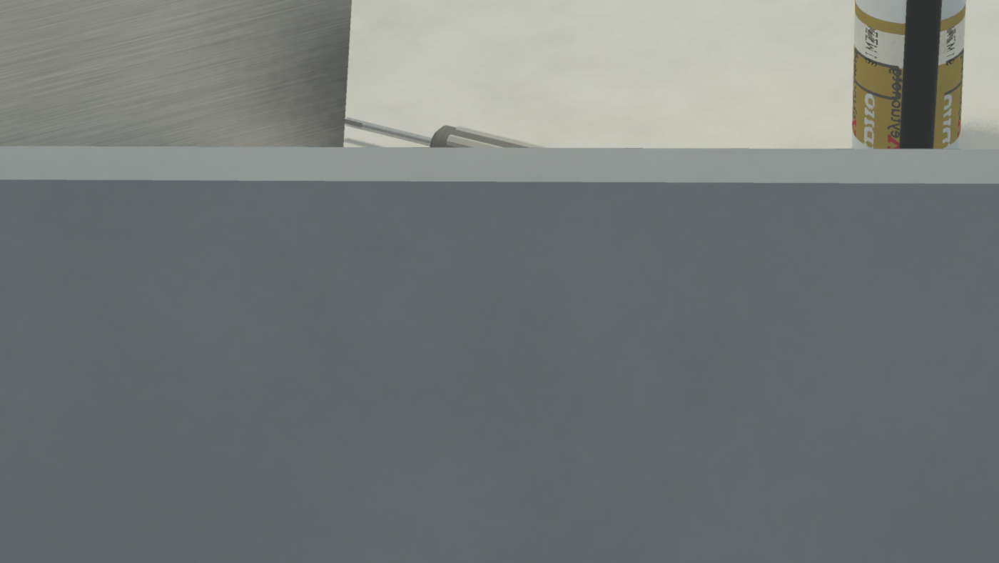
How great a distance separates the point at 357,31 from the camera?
1.671m

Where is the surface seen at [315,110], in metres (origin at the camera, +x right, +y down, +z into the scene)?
(-0.078, -0.072, 1.399)

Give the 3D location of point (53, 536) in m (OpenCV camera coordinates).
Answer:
(-0.134, 0.077, 0.999)

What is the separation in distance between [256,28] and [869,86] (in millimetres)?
306

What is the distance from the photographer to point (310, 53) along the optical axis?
137.6 cm

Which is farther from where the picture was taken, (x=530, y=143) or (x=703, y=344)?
(x=530, y=143)

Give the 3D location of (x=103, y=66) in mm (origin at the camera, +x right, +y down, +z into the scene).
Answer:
(-159, -86, 1329)

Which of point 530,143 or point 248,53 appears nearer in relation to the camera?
point 248,53

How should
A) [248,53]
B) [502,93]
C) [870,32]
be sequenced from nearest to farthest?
[248,53]
[870,32]
[502,93]

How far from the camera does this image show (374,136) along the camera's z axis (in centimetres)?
157.4

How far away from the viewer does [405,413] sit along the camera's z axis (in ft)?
3.173

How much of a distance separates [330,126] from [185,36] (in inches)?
3.76

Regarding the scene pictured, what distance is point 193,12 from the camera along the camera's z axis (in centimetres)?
133.2

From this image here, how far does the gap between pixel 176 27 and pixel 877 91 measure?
344 millimetres

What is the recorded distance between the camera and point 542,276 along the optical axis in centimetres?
94.0

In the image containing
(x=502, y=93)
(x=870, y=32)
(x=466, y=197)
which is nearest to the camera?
(x=466, y=197)

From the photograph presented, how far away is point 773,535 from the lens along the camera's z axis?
0.980 metres

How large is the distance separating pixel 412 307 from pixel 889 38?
58.1 cm

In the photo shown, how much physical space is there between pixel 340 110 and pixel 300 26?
5.5cm

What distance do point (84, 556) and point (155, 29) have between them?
37.5 centimetres

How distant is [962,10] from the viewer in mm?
1487

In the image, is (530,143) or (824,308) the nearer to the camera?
(824,308)

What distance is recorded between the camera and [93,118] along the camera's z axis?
1.345 metres
